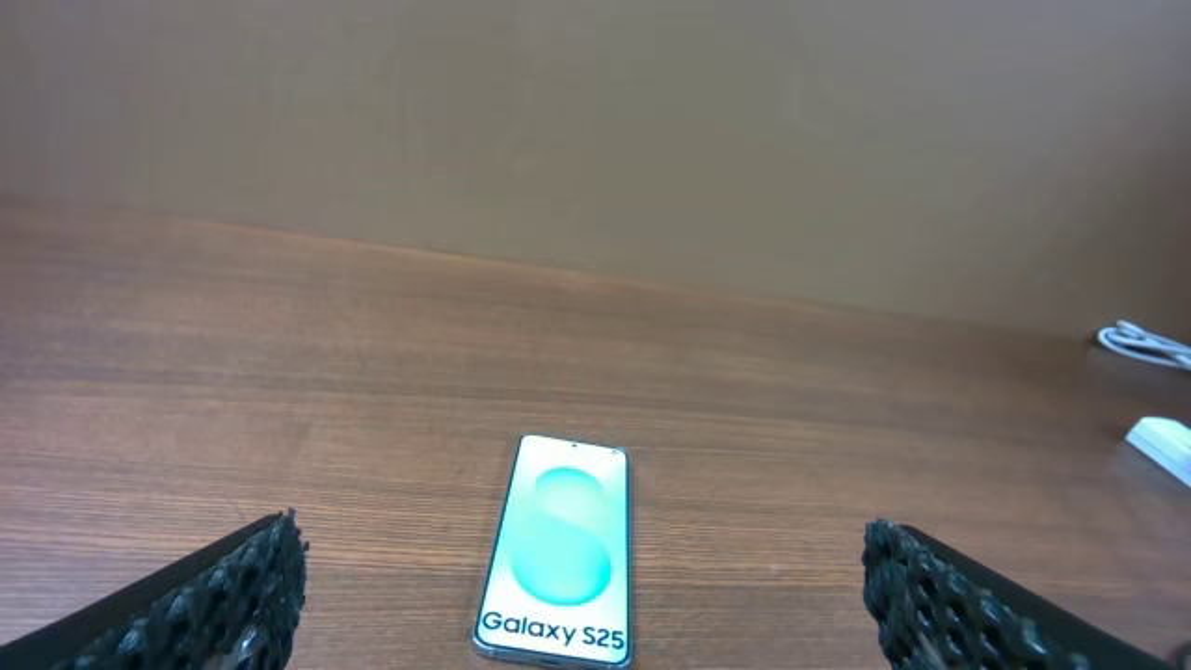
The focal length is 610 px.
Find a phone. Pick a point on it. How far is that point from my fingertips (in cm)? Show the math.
Where the fingertips would meet: pixel (590, 551), depth ≈ 9.5 cm
Phone: pixel (551, 620), depth ≈ 27.2 cm
Ahead = object depth − fingertip depth = 27.2 − 9.5 = 17.7 cm
Right of the fingertips ≈ -1.9 cm
Down from the fingertips ≈ 9.4 cm
Distance = √(ahead² + right² + down²) = √(17.7² + (-1.9)² + 9.4²) = 20.1 cm
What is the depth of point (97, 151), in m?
0.522
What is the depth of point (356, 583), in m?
0.276
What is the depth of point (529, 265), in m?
0.623
